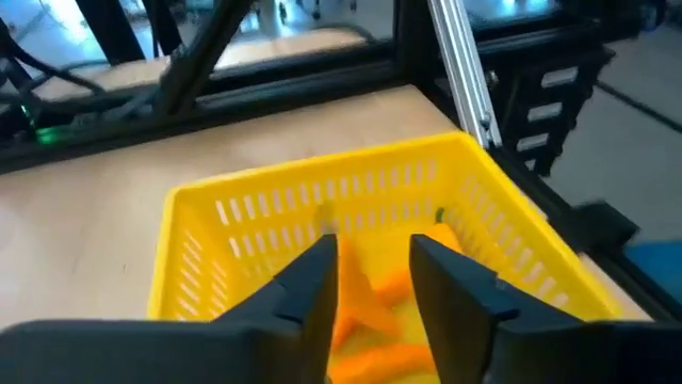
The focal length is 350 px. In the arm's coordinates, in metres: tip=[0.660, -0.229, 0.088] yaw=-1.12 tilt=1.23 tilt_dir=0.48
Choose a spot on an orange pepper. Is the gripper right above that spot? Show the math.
Orange pepper: at (385, 363)
Where the gripper would land: (376, 350)
Offset right in the picture: about 0.003 m
Offset up in the picture: about -0.006 m
Picture right, in the arm's axes = (cos(yaw), sin(yaw)) = (cos(-1.12), sin(-1.12)) = (0.436, -0.900)
Picture up, in the arm's axes = (-sin(yaw), cos(yaw)) = (0.900, 0.436)
Move = offset right * picture right + offset up * picture up = 0.003 * (0.436, -0.900) + (-0.006) * (0.900, 0.436) = (-0.004, -0.005) m
Goal = tip + move = (0.660, -0.229) + (-0.004, -0.005) = (0.656, -0.234) m
Length of the move = sqrt((-0.004)^2 + (-0.005)^2) = 0.006 m
Lined up (within 0.02 m)? 0.006 < 0.02, so yes
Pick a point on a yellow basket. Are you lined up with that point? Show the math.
Yellow basket: at (238, 229)
Where the gripper would land: (376, 350)
Offset right in the picture: about -0.068 m
Offset up in the picture: about 0.055 m
Picture right, in the arm's axes = (cos(yaw), sin(yaw)) = (cos(-1.12), sin(-1.12)) = (0.436, -0.900)
Picture up, in the arm's axes = (-sin(yaw), cos(yaw)) = (0.900, 0.436)
Move = offset right * picture right + offset up * picture up = -0.068 * (0.436, -0.900) + 0.055 * (0.900, 0.436) = (0.020, 0.085) m
Goal = tip + move = (0.660, -0.229) + (0.020, 0.085) = (0.680, -0.144) m
Length of the move = sqrt(0.020^2 + 0.085^2) = 0.087 m
Lined up (within 0.02 m)? 0.087 >= 0.02, so no
